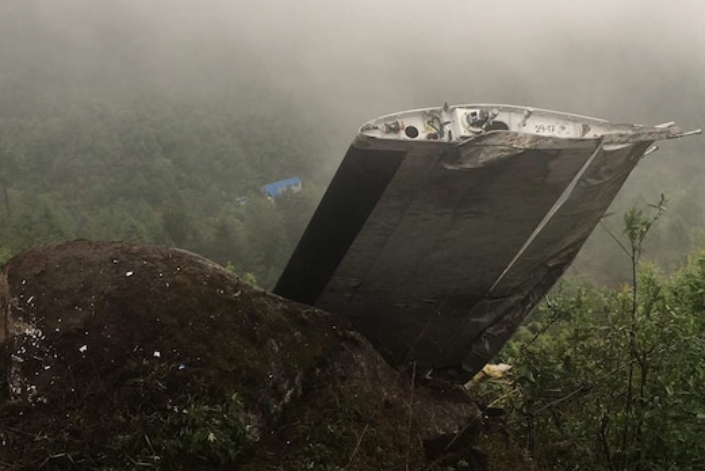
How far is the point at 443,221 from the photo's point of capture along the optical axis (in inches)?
217

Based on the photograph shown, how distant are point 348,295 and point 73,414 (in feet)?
8.09

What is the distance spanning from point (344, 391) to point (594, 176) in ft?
8.29

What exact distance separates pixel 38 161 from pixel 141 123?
36.8 ft

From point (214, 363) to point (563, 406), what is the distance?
271cm

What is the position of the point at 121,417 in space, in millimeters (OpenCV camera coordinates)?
(-1594, 1249, 4921)

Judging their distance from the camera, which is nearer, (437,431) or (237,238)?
(437,431)

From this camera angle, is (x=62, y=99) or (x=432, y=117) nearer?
(x=432, y=117)

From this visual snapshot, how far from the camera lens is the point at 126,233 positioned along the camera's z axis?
33.6 meters

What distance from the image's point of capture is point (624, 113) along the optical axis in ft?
243

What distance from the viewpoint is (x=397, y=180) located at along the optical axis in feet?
16.9

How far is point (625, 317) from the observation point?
514 cm

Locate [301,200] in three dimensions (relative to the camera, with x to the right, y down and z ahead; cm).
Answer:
(-313, -211, 4305)

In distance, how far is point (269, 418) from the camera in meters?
5.32

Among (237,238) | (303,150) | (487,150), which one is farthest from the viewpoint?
(303,150)

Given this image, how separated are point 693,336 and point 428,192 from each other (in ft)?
6.51

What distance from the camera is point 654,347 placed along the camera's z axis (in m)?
4.74

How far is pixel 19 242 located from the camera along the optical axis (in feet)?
68.8

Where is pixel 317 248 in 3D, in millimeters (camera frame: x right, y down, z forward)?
(-292, 103, 5875)

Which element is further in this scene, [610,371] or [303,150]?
[303,150]

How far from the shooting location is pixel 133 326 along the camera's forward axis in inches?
211

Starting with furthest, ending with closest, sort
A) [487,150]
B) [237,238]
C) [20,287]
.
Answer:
[237,238]
[20,287]
[487,150]

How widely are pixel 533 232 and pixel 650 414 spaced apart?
175cm
